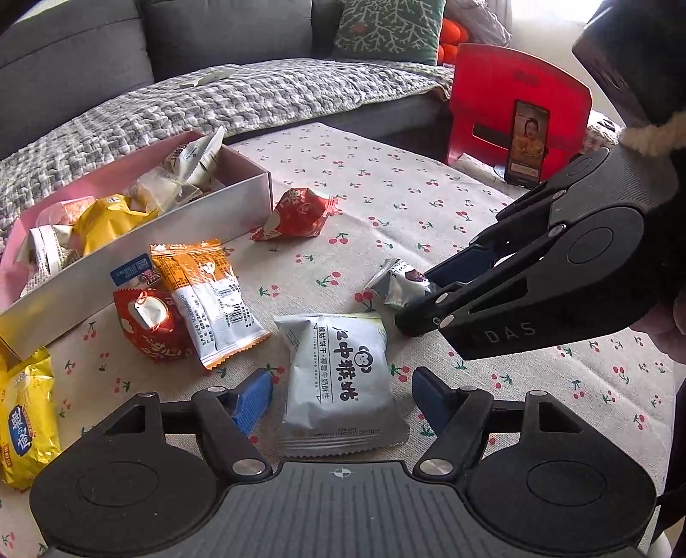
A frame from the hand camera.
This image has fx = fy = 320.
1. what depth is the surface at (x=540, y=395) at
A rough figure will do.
Its depth is about 9 cm.
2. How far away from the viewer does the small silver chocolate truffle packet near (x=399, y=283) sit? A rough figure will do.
19 cm, roughly.
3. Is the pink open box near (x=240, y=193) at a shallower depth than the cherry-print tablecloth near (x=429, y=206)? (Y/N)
Y.
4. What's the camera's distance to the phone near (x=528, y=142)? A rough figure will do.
46 cm, roughly.
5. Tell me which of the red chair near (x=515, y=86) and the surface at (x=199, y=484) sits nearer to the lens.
Closer: the surface at (x=199, y=484)
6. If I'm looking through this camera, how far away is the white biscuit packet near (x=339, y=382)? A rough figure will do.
About 14 cm.
